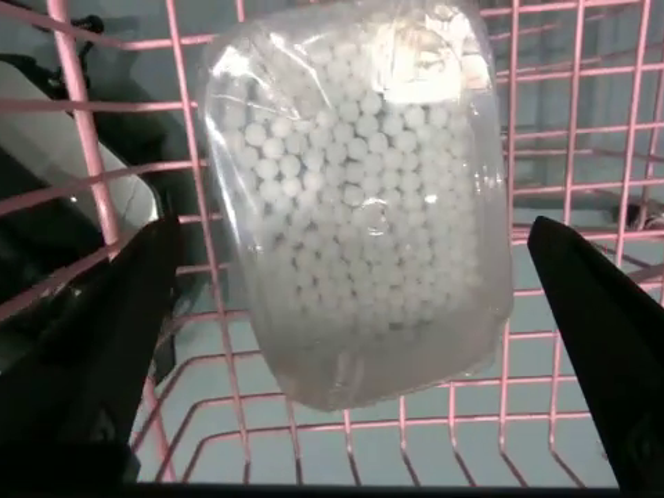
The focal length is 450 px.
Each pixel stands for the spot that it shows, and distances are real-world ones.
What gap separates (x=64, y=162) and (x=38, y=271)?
16.4cm

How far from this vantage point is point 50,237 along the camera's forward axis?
0.605 meters

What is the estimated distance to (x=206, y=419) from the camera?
90.6 cm

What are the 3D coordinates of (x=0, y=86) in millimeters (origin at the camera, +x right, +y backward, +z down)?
(-404, -538, -198)

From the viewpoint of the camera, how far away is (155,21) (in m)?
0.743

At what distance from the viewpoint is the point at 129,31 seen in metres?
0.746

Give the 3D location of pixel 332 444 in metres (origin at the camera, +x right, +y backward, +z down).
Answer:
(0.000, -0.924, 0.399)

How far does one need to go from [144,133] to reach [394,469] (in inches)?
31.55

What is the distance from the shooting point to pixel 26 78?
0.536 meters

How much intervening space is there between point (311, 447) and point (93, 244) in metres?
0.595

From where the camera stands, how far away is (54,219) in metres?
0.599

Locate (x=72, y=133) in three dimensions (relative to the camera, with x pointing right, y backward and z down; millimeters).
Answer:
(-328, -561, -146)

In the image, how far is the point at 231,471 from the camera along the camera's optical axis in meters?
0.953

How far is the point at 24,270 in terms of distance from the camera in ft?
2.021

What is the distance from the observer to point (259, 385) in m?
0.871
